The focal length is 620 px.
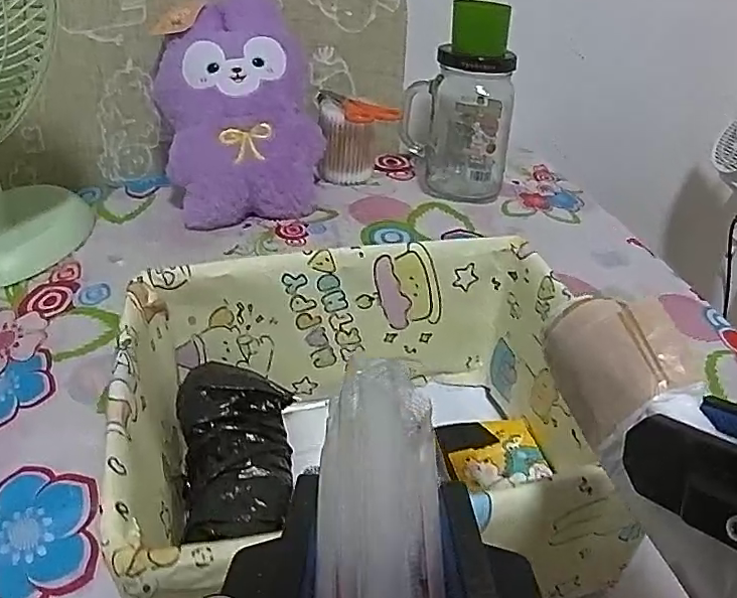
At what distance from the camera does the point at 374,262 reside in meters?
0.29

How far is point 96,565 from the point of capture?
248 mm

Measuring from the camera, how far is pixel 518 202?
58.2cm

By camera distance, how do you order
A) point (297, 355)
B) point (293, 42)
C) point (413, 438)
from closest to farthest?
point (413, 438) → point (297, 355) → point (293, 42)

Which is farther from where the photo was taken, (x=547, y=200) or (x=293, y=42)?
(x=547, y=200)

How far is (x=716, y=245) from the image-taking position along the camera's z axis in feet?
3.03

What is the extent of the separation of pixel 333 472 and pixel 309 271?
19.9 centimetres

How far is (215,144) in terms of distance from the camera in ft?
1.62

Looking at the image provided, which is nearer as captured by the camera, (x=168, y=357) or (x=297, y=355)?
(x=168, y=357)

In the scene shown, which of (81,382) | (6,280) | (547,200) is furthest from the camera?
(547,200)

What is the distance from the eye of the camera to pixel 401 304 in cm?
30.7

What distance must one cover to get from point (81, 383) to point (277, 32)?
1.173 feet

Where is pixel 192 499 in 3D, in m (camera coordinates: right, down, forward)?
(-0.070, 0.079, 0.231)

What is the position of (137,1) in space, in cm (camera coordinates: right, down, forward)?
(-22.3, -29.0, 52.1)

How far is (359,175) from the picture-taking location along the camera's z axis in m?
0.61

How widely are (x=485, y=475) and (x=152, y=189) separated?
1.525ft

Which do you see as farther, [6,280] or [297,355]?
[6,280]

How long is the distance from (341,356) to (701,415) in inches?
8.20

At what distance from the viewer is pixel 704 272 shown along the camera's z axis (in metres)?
0.95

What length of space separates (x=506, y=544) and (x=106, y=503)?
0.416 ft

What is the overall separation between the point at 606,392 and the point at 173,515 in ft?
0.54

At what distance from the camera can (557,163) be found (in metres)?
0.76

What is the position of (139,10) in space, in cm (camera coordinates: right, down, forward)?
(-22.2, -28.2, 52.7)
